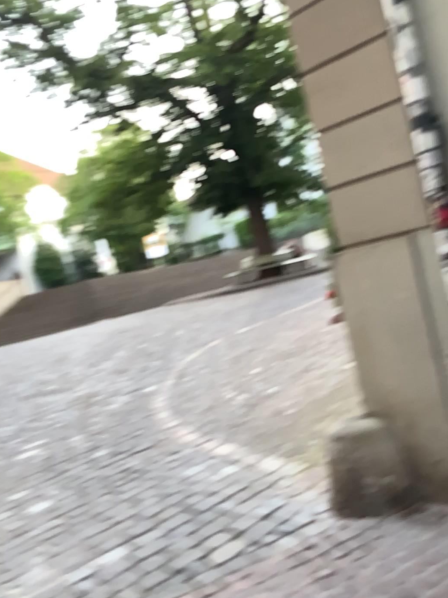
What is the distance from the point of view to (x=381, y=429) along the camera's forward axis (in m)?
3.62

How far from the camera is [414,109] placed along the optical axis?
3.14 metres

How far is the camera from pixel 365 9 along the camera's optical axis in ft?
10.9

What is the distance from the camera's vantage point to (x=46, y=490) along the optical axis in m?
4.94

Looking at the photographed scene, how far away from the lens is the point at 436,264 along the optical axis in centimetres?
325

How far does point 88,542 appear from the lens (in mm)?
3849

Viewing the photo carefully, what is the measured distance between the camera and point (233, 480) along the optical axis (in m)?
4.35

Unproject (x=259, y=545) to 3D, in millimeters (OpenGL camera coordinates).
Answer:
(177, -1232, -3395)

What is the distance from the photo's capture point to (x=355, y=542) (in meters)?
3.20

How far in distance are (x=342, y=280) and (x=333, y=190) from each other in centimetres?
49

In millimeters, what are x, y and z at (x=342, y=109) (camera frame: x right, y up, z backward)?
(624, 991, -3505)

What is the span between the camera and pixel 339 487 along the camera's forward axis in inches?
139

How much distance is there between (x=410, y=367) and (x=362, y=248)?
2.21 ft

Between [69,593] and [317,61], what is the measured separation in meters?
2.94

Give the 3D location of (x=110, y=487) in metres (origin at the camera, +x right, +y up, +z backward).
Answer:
(-0.78, -1.30, -4.72)
